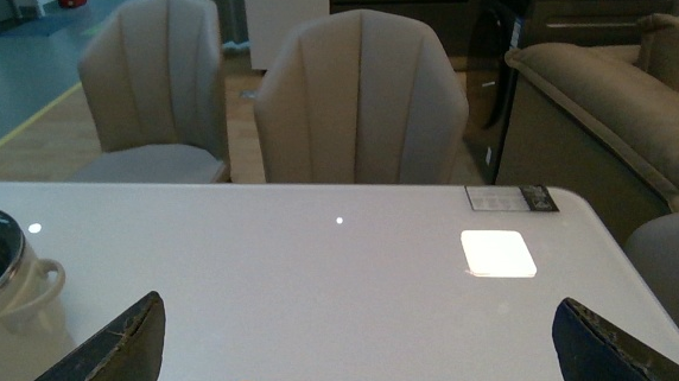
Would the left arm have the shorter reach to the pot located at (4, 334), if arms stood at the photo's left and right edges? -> Yes.
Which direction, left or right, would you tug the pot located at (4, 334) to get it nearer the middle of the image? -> Right.
